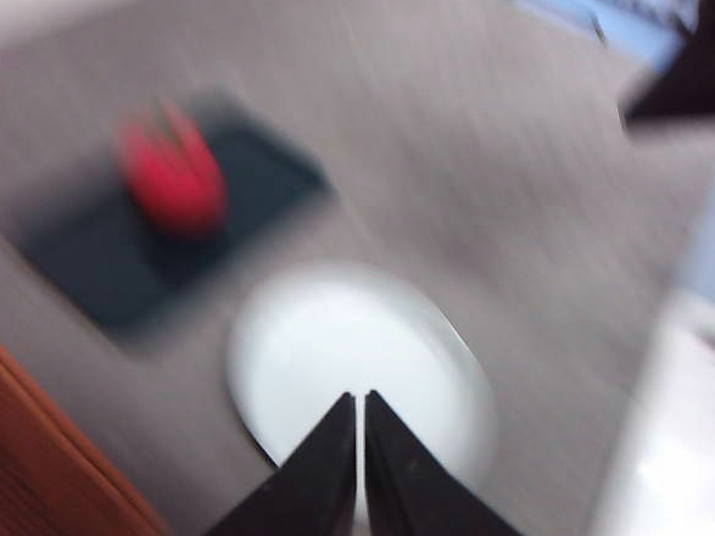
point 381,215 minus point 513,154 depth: -105 mm
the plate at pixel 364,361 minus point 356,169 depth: -170 mm
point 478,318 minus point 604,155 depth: -208 mm
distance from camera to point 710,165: 730 mm
